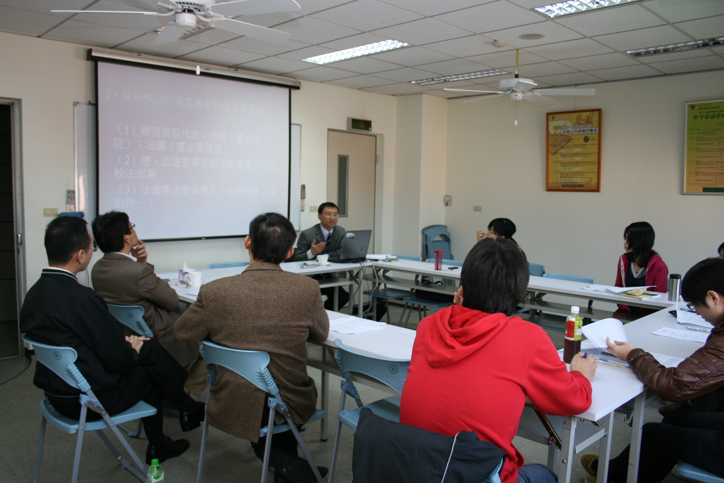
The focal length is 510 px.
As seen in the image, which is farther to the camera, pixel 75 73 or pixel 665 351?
pixel 75 73

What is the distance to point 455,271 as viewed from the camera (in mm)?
4684

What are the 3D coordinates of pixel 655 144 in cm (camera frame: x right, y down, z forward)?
(311, -104, 545)

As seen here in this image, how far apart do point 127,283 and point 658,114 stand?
17.5 ft

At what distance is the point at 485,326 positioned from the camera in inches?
54.1

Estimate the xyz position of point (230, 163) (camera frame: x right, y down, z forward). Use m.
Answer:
(-1.41, -0.85, 5.53)

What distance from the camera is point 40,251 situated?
444 centimetres

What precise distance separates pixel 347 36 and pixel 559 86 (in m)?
3.03

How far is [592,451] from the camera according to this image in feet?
9.24

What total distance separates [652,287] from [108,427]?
3.62 metres

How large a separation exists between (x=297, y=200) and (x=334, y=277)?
1.51m

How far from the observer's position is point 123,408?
2.24m

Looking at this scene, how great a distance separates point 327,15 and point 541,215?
3870 millimetres

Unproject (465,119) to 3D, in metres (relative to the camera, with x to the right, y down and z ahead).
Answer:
(1.41, -1.67, 7.00)

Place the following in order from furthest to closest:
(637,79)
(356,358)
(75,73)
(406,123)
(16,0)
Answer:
(406,123) > (637,79) > (75,73) > (16,0) > (356,358)

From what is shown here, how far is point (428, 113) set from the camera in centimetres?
691

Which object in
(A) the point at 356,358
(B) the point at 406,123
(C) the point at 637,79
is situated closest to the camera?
(A) the point at 356,358

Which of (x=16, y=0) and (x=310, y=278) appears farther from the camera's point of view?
(x=16, y=0)

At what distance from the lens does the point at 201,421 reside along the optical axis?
2914mm

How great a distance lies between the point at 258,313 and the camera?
207cm

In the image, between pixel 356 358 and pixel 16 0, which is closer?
pixel 356 358

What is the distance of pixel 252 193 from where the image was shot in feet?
18.9

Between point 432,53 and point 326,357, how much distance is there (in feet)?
10.2
